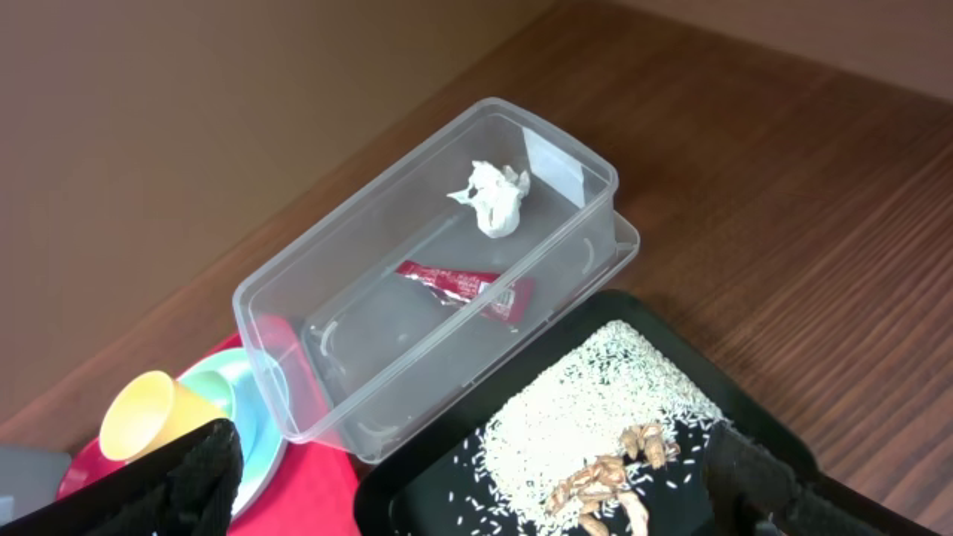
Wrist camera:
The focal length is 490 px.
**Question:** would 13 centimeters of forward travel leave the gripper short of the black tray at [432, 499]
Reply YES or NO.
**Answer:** YES

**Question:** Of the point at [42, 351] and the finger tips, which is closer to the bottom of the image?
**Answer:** the finger tips

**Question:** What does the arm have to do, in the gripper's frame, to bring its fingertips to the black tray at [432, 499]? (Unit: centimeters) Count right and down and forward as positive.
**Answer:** -3.2, 25.1, 19.5

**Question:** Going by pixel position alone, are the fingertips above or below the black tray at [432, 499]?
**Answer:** above

